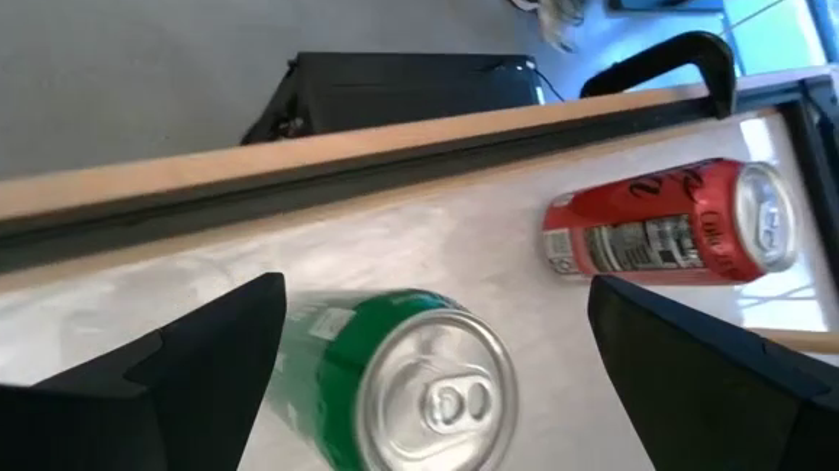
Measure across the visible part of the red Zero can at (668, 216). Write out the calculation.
Physical span ≈ 6.1 cm
Endpoints: (666, 170), (673, 284)
Span in the image = √((673 - 666)² + (284 - 170)²) = 114 px
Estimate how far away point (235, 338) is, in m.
0.08
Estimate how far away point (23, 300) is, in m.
0.19
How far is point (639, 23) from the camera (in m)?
1.80
